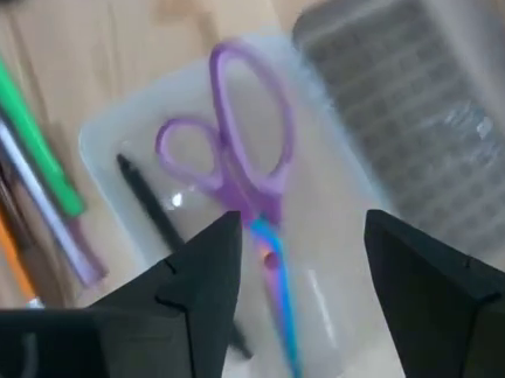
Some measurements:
If this image were projected onto a thin screen and watched from behind the screen, would the purple-handled scissors at (248, 190) appear to the right or left of the black pen at (142, 190)?
A: right B: left

B

Would a small leftward shift of the gripper, as seen by the wrist camera, take it away from or toward the black pen at (142, 190)?
A: away from B: toward

B

